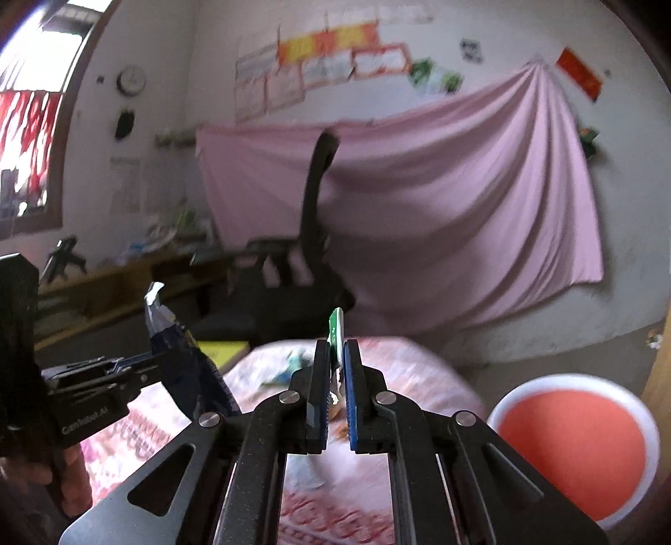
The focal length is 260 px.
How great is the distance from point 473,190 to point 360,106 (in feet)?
2.03

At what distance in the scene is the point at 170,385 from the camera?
144mm

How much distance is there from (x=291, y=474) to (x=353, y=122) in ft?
3.71

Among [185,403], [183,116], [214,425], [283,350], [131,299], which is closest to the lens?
[214,425]

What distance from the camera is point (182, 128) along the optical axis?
1.21m

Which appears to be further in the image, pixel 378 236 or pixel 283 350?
pixel 378 236

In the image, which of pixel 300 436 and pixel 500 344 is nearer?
pixel 300 436

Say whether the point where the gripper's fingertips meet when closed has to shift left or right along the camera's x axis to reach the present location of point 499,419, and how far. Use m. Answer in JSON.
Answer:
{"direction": "right", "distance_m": 0.201}

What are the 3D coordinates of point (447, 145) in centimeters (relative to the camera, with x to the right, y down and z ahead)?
(47.1, -54.9, 87.9)

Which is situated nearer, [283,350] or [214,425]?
[214,425]

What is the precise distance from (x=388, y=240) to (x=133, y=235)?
3.877 feet

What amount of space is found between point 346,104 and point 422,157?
44.0 cm

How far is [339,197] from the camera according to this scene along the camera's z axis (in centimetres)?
103.7

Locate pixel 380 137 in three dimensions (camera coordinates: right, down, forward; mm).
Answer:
(193, -581, 927)

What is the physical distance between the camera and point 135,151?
910mm

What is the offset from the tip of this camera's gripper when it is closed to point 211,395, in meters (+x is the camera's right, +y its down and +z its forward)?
(-0.085, 0.044, 0.023)

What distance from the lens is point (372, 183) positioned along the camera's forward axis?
988 millimetres

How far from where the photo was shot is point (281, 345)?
0.42 meters

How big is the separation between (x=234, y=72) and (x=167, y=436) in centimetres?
168.4

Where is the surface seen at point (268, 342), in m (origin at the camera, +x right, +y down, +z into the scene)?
(-0.157, 0.155, 0.607)

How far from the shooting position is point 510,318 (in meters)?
0.98

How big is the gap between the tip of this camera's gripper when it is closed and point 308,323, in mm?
548

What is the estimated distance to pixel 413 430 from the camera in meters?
0.06

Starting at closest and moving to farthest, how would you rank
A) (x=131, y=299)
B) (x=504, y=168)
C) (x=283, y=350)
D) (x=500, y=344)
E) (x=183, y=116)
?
(x=283, y=350) < (x=131, y=299) < (x=504, y=168) < (x=500, y=344) < (x=183, y=116)

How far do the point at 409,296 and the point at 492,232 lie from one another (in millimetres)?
449

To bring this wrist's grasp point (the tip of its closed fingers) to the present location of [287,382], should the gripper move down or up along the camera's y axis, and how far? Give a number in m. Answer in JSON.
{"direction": "down", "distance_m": 0.097}

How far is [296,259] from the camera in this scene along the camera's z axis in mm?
1092
